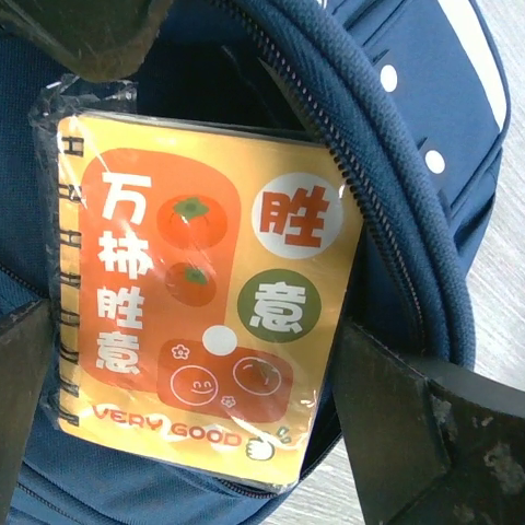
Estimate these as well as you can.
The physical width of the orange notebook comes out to 8cm.
